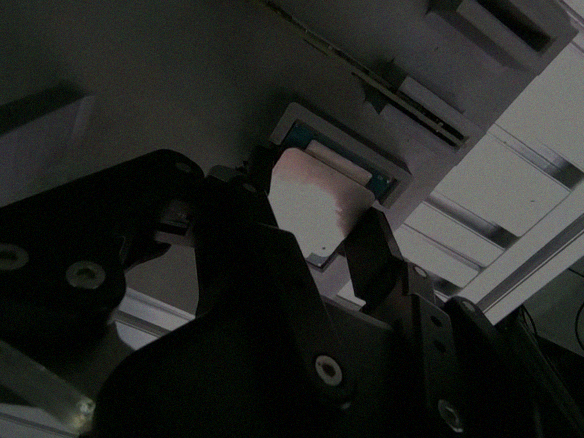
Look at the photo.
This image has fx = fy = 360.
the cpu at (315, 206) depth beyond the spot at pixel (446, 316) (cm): 5.0
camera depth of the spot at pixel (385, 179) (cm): 14.7
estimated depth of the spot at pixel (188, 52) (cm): 13.3
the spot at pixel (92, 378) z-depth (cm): 6.1
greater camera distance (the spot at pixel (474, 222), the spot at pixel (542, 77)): spot at pixel (474, 222)
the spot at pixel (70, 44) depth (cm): 13.2
